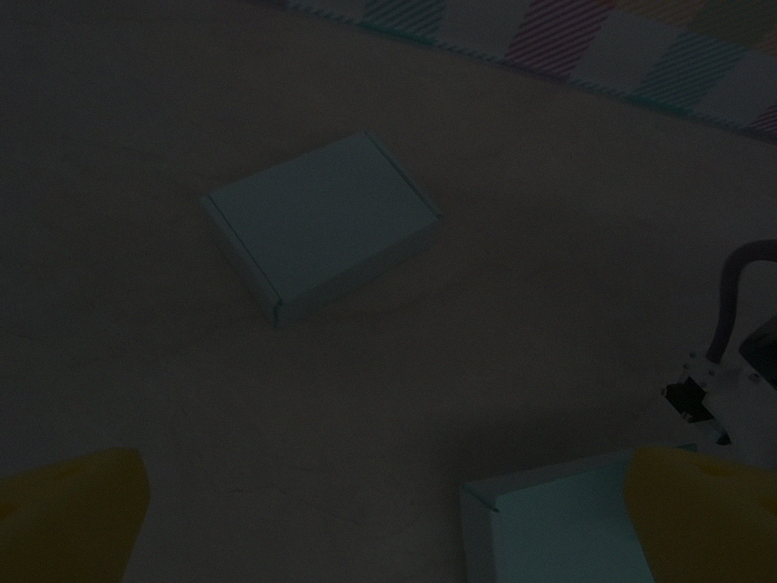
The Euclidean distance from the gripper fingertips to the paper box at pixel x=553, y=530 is 0.23 meters.
